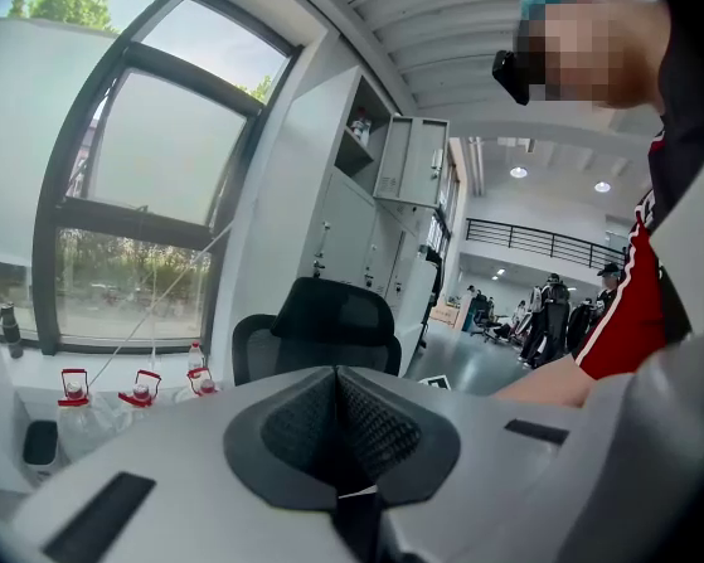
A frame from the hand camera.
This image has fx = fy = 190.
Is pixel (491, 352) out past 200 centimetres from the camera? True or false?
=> True.
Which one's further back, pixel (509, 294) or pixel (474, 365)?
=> Pixel (509, 294).
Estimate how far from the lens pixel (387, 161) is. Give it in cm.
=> 74 centimetres.
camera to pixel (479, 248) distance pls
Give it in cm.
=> 547 centimetres.
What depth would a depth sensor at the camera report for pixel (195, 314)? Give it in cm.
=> 101 centimetres.
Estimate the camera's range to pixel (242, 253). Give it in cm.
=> 79 centimetres.
